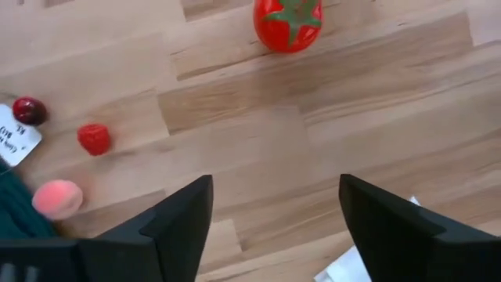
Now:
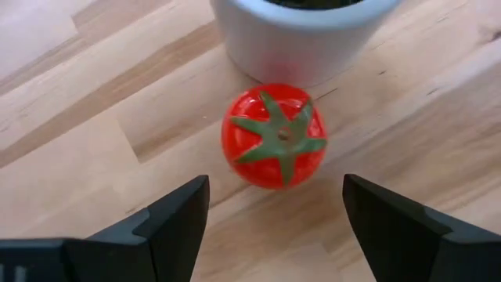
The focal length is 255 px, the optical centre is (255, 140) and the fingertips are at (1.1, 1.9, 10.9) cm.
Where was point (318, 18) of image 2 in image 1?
out of view
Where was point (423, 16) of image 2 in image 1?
out of view
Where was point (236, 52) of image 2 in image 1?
out of view
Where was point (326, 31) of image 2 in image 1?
out of view
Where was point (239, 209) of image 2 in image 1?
[251, 70]
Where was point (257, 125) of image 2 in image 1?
out of view
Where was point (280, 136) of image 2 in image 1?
[294, 10]
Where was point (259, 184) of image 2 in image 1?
[272, 42]
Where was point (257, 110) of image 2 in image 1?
out of view
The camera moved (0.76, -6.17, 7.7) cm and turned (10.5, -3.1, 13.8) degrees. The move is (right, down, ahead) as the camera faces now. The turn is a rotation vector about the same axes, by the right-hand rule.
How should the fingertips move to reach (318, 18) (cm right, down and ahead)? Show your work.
Same point in image 1: out of view, so can't triangulate
Depth: about 9.1 cm
Right of the camera = (x - centre x) * depth / focal length = (318 - 255) * 9.1 / 255 = 2.2 cm
Down from the camera = (y - centre y) * depth / focal length = (18 - 140) * 9.1 / 255 = -4.4 cm
From the fingertips = (right, down, depth) - fingertips = (2.2, -4.4, 9.1) - (1.1, 1.9, 10.9) = (1.1, -6.3, -1.8) cm
Between the fingers? no
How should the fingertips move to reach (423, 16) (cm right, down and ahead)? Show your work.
Same point in image 1: out of view, so can't triangulate
Depth: about 16.7 cm
Right of the camera: about 11.2 cm
Down from the camera: about -8.2 cm
From the fingertips = (right, down, depth) - fingertips = (11.2, -8.2, 16.7) - (1.1, 1.9, 10.9) = (10.1, -10.1, 5.8) cm
Between the fingers? no
